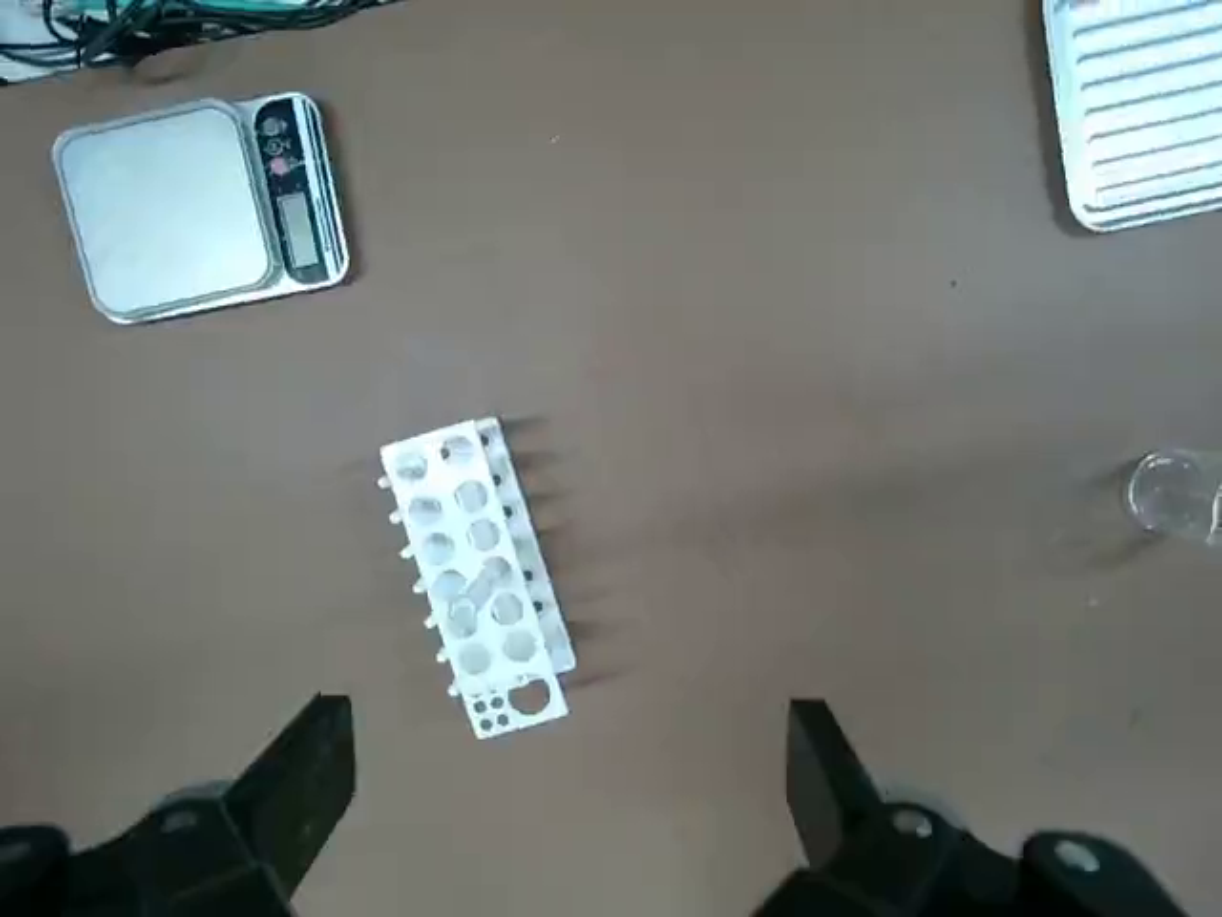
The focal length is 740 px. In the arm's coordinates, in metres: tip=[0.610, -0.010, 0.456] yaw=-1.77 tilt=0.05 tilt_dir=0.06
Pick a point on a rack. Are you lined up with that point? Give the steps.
Rack: at (474, 572)
Where the gripper would land: (621, 488)
Offset right in the picture ≈ -0.102 m
Offset up in the picture ≈ -0.049 m
Picture right, in the arm's axes = (cos(yaw), sin(yaw)) = (cos(-1.77), sin(-1.77)) = (-0.198, -0.980)
Picture up, in the arm's axes = (-sin(yaw), cos(yaw)) = (0.980, -0.198)
Move = offset right × picture right + offset up × picture up = -0.102 × (-0.198, -0.980) + (-0.049) × (0.980, -0.198) = (-0.028, 0.110) m
New position = tip + move = (0.610, -0.010) + (-0.028, 0.110) = (0.582, 0.100) m
Length of the move = √((-0.028)² + 0.110²) = 0.114 m
Lined up (within 0.02 m)? 0.114 ≥ 0.02, so no
